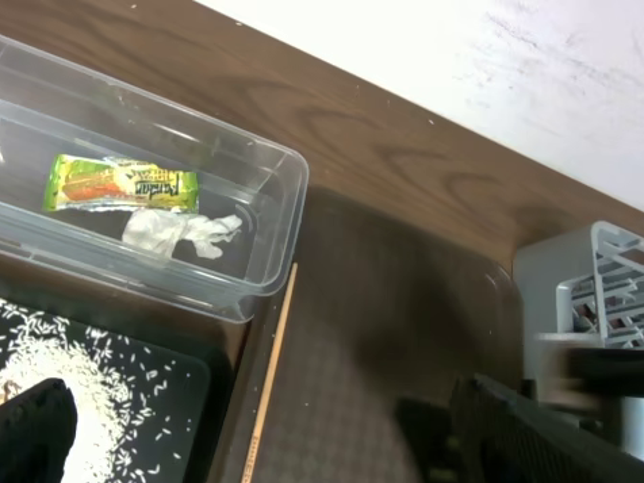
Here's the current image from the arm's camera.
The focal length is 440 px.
Would a small pan to the right move the snack wrapper closer to the edge of the picture?
yes

Which side of the image is free of the snack wrapper, right or left?
right

